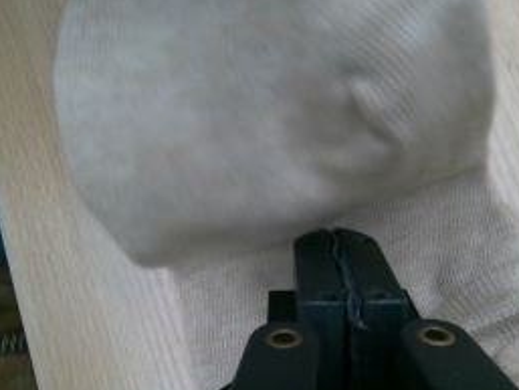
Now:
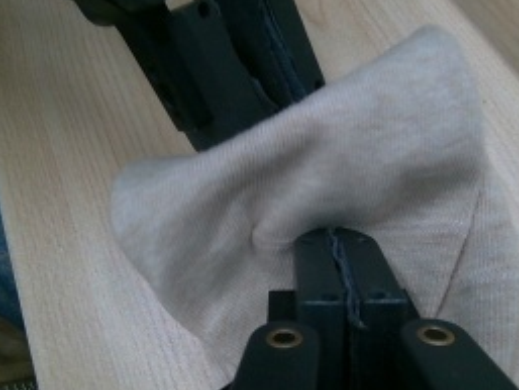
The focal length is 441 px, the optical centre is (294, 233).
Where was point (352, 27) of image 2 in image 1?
out of view
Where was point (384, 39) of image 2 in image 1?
out of view
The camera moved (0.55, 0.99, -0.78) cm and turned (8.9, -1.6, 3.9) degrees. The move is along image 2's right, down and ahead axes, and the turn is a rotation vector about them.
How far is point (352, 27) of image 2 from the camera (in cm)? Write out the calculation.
In image 1: out of view, so can't triangulate
Depth by eye ≈ 15.4 cm
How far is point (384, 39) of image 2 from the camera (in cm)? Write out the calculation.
In image 1: out of view, so can't triangulate
Depth by eye ≈ 15.1 cm
